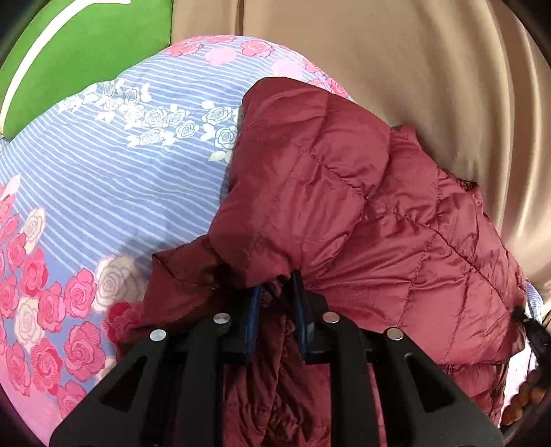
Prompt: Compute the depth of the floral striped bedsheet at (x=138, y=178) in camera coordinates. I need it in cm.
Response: 12.9

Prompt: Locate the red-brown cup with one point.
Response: not in frame

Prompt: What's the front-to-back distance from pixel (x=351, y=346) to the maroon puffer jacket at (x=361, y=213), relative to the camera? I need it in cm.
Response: 7.5

